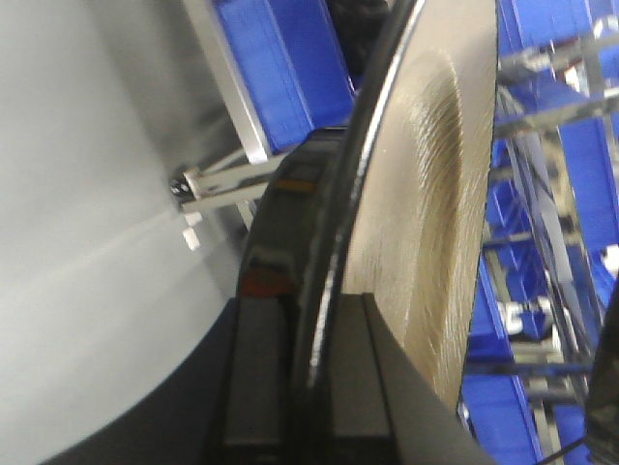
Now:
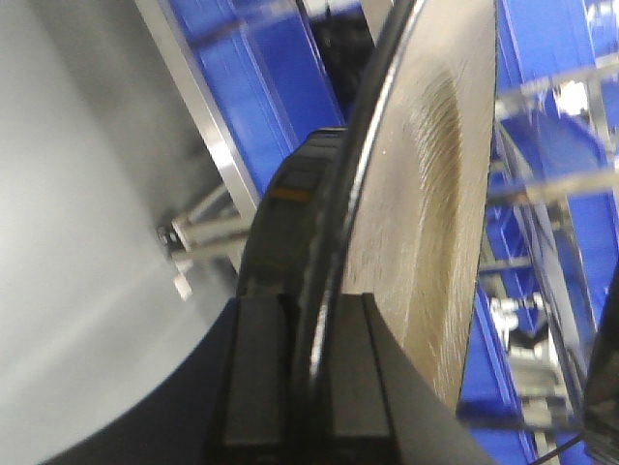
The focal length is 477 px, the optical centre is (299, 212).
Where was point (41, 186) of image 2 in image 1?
[64, 120]
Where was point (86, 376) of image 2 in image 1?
[94, 304]
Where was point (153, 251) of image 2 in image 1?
[163, 201]
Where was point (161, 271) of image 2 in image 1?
[170, 222]
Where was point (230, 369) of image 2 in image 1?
on the gripper
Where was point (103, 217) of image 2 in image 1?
[119, 160]
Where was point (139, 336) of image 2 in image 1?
[146, 278]
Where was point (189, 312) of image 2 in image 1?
[194, 265]
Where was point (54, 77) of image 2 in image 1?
[83, 25]
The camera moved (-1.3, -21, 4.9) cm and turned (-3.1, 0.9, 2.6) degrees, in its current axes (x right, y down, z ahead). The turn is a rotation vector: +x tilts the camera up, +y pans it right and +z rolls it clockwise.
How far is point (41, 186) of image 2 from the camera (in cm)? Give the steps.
Same point in image 1: (64, 120)
Lens distortion: small
With the camera's turn undone = (64, 120) rotated by (3.1, -0.9, -2.6) degrees = (47, 103)
Parallax in y = 103 - 186 = -83 px
Pixels from centre = 103 - 212 = -109 px
Depth = (focal length * move down - pixels from centre * move ahead) / parallax = (477 * (-21) - (-109) * 4.9) / (-83) = (-10017 - (-534.1)) / (-83) = -9482.9 / (-83) = 114.3 cm
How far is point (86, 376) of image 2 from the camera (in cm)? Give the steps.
Same point in image 1: (94, 304)
Lens distortion: small
With the camera's turn undone = (94, 304) rotated by (3.1, -0.9, -2.6) degrees = (91, 287)
Parallax in y = 287 - 376 = -89 px
Pixels from centre = 287 - 212 = 75 px
Depth = (focal length * move down - pixels from centre * move ahead) / parallax = (477 * (-21) - 75 * 4.9) / (-89) = (-10017 - 367.5) / (-89) = -10384.5 / (-89) = 116.7 cm
